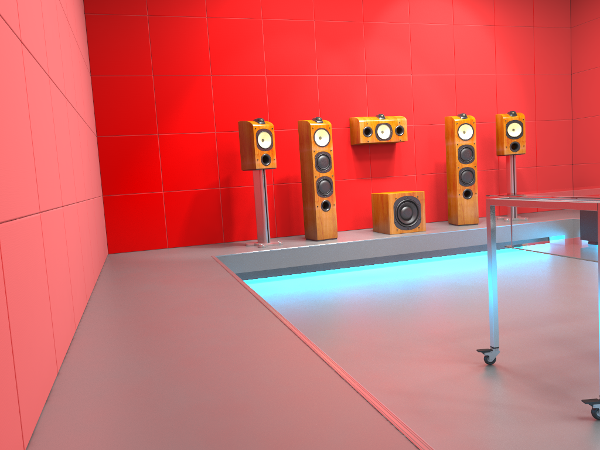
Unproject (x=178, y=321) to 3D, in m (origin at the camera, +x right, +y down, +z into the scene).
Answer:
(-0.50, 0.40, 2.13)

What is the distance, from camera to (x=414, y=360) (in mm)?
2221

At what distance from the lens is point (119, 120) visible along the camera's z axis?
4.41m

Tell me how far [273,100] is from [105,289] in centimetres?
255

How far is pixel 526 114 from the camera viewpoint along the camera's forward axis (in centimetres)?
564

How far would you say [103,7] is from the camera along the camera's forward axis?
14.1 ft

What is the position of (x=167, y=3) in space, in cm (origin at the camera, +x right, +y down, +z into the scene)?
(-114, -190, 445)

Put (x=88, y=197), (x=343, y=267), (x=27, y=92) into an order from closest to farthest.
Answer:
(x=27, y=92) → (x=88, y=197) → (x=343, y=267)

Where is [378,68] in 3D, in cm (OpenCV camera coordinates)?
(77, -153, 508)

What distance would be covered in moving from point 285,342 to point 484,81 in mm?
4598

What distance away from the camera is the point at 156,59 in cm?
446

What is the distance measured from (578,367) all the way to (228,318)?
1397 mm

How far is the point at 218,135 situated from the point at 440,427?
3.56 metres

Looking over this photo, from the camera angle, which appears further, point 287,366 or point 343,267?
point 343,267

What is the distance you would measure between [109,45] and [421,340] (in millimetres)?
3516

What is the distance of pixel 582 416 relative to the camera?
1.64 metres

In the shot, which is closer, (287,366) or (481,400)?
(287,366)

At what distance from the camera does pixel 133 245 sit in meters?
4.51

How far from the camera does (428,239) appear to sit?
4.48 metres

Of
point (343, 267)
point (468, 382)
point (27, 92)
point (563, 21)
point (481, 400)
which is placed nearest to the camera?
point (27, 92)

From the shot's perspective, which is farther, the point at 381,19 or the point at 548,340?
the point at 381,19

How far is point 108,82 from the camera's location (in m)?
4.36

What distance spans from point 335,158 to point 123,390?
3.83 metres
